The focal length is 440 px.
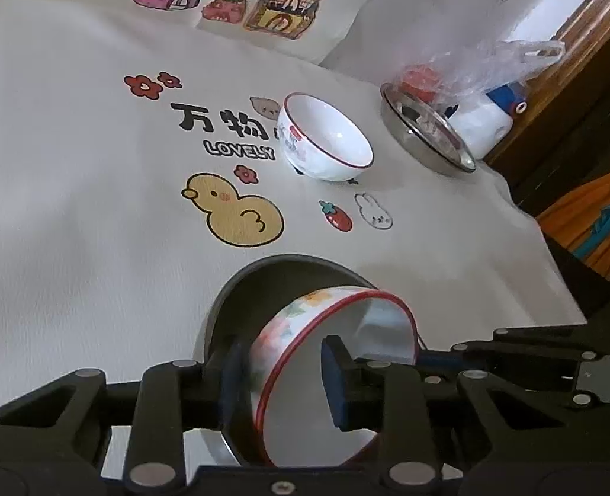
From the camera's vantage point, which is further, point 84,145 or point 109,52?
point 109,52

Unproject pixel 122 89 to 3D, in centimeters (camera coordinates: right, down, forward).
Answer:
(-13.7, -12.0, 29.9)

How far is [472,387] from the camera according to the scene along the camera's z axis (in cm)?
9.1

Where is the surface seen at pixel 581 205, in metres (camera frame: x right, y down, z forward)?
(0.727, -0.106, 0.995)

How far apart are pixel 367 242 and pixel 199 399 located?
0.279 meters

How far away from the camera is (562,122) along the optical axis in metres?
0.759

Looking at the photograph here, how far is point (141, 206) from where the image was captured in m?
0.245

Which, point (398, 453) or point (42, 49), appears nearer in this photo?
point (398, 453)

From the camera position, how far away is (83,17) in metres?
0.324

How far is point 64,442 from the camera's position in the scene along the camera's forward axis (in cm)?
6.2

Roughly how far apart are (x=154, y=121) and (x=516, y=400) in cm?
29.2

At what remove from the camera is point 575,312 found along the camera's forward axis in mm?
577

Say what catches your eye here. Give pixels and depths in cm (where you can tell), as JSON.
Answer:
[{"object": "plastic bag", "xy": [486, 63], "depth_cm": 56.4}, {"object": "steel dish", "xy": [272, 272]}]

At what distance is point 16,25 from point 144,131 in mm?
155

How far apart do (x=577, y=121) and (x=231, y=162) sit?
2.682 ft

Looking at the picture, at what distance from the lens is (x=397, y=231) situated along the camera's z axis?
404 mm

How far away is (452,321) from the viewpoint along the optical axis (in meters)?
0.364

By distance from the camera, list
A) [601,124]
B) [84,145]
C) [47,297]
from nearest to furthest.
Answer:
[47,297]
[84,145]
[601,124]
